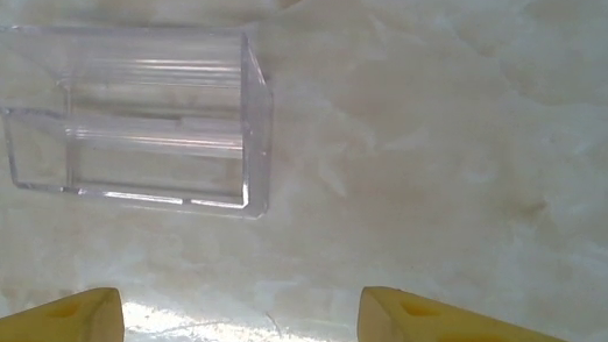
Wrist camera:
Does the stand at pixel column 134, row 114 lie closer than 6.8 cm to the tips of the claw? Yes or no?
No.

